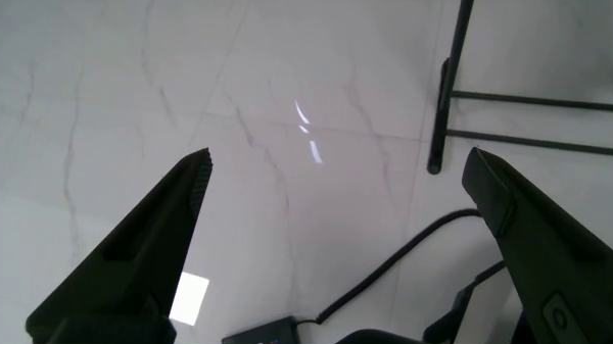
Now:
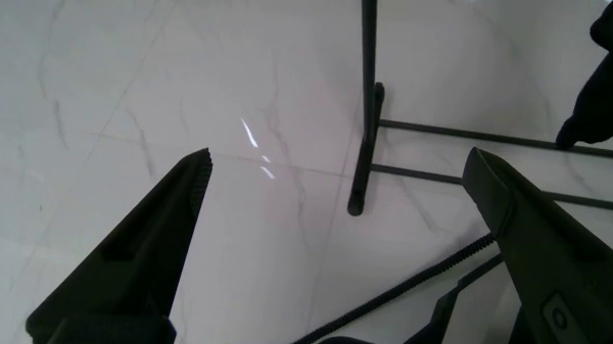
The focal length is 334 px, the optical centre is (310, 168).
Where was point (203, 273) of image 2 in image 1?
[306, 224]
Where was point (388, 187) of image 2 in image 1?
[463, 148]
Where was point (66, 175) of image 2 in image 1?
[179, 147]
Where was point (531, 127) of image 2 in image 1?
[597, 91]
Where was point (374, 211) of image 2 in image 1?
[451, 169]
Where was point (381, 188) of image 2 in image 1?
[456, 149]
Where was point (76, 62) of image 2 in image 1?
[172, 52]
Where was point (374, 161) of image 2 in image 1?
[449, 127]
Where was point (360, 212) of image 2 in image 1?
[439, 171]
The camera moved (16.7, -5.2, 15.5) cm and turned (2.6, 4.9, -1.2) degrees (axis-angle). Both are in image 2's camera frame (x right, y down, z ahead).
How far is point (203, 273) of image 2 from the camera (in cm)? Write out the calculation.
In image 1: (306, 224)
Lens distortion: small
Corrected for the turn = (306, 224) rotated by (-2.6, -4.9, 1.2) degrees = (276, 240)
Parallax in x = 276 - 203 = 73 px
Pixels from centre = 276 - 310 = -34 px
Depth = (focal length · move right - pixels from centre · move ahead) / parallax = (334 · 16.7 - (-34) · 15.5) / 73 = (5577.8 - (-527)) / 73 = 6104.8 / 73 = 83.6 cm
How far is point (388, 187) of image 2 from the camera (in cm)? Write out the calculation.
In image 1: (463, 148)
Lens distortion: small
Corrected for the turn = (463, 148) rotated by (-2.6, -4.9, 1.2) degrees = (430, 166)
Parallax in x = 430 - 388 = 42 px
Pixels from centre = 430 - 310 = 120 px
Depth = (focal length · move right - pixels from centre · move ahead) / parallax = (334 · 16.7 - 120 · 15.5) / 42 = (5577.8 - 1860) / 42 = 3717.8 / 42 = 88.5 cm
